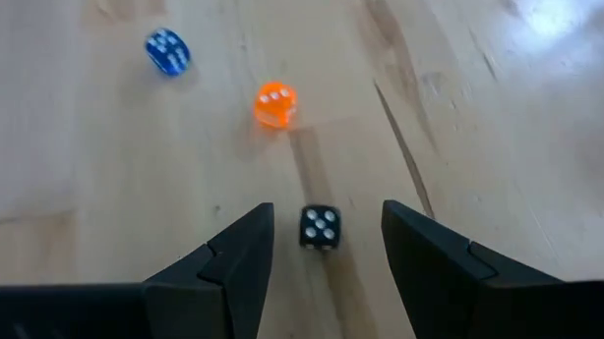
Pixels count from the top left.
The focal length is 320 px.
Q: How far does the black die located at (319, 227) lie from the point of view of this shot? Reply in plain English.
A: Looks like 107 millimeters.
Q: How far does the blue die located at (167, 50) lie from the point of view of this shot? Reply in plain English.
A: It's 137 millimeters away.
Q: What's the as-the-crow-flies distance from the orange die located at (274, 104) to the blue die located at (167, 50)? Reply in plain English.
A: Somewhere around 54 millimeters.
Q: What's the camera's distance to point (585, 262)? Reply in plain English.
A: Looks like 116 millimeters.
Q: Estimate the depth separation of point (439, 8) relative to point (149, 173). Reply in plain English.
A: Roughly 34 millimeters.
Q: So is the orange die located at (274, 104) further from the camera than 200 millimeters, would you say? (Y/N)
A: N
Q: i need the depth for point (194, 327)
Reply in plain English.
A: Somewhere near 48 millimeters.
